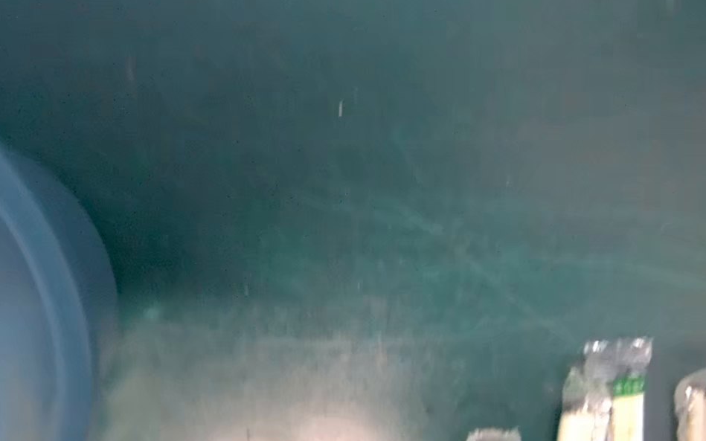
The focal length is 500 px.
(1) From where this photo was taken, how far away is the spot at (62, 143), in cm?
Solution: I'd estimate 13.4 centimetres.
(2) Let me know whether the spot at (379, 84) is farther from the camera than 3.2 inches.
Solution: yes
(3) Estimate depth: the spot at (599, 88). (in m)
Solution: Its depth is about 0.160 metres.
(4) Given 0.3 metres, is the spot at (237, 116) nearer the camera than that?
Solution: yes
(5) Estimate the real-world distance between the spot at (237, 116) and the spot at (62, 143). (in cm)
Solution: Straight line: 4.8 centimetres.
